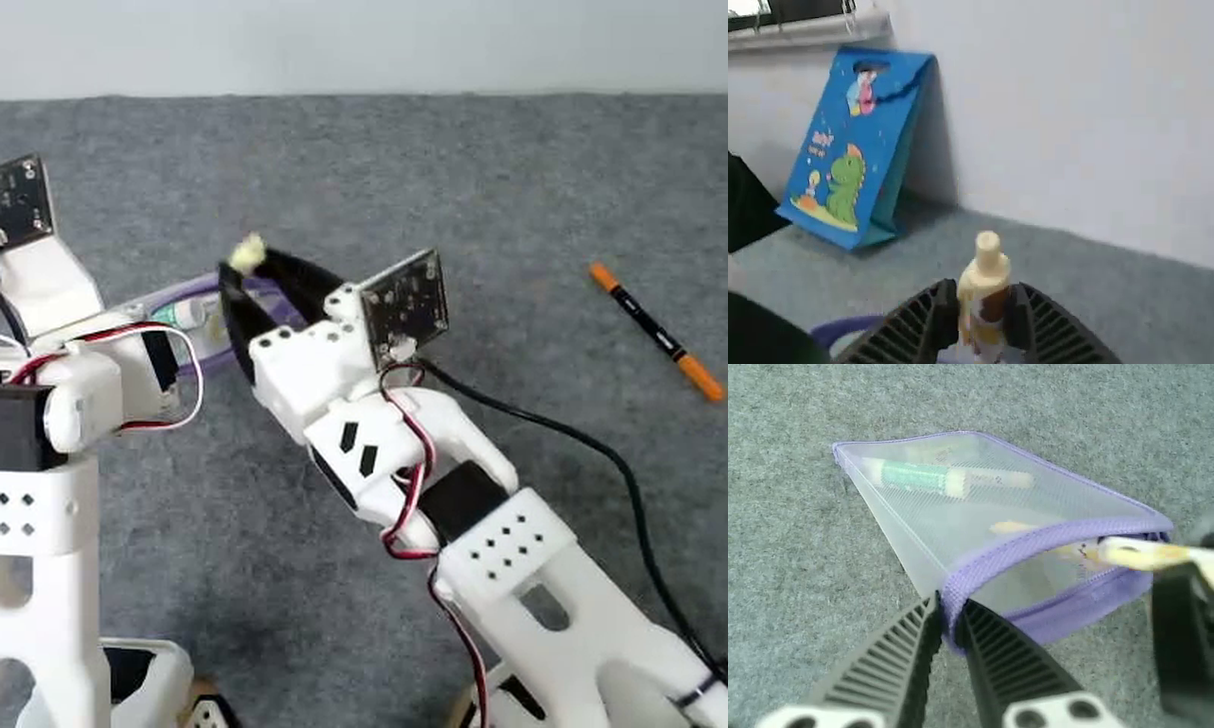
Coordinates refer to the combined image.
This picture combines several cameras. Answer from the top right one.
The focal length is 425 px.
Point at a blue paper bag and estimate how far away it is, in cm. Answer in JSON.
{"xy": [865, 143], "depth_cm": 54.9}
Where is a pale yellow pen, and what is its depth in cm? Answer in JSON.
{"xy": [986, 266], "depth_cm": 11.2}
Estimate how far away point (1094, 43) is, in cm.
40.6
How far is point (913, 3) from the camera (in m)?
0.52
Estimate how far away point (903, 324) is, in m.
0.10
